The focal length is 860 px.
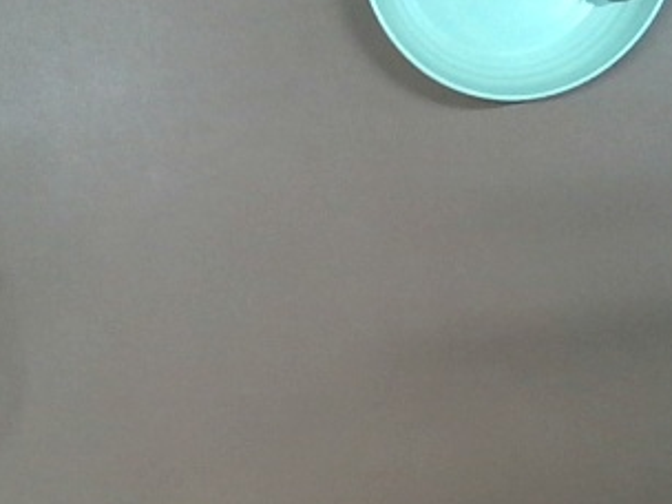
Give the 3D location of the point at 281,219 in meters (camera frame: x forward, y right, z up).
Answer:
(0.594, -0.038, 0.021)

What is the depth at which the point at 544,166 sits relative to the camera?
594 mm

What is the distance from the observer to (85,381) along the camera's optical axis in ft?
1.992

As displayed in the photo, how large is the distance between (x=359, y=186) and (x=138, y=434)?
9.46 inches

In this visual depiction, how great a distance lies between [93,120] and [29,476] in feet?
0.874

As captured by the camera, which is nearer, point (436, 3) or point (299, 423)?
point (436, 3)

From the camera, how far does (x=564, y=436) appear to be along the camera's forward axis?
0.622m

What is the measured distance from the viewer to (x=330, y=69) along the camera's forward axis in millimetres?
582

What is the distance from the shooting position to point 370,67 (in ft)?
1.912

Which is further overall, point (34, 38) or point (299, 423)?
point (299, 423)

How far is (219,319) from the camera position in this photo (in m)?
0.603

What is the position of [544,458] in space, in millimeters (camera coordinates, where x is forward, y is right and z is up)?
(623, 152, -151)

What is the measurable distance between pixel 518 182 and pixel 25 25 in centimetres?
34.7

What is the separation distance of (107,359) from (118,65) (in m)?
0.204

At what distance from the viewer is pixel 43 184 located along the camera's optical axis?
58.7cm

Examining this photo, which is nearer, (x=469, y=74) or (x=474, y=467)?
(x=469, y=74)

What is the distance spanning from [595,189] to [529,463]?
20.1 centimetres

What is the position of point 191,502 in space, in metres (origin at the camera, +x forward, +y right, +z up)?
(0.622, -0.108, -0.187)

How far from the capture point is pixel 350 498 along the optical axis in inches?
24.59

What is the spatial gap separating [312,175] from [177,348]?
6.10 inches

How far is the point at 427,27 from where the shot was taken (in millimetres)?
575
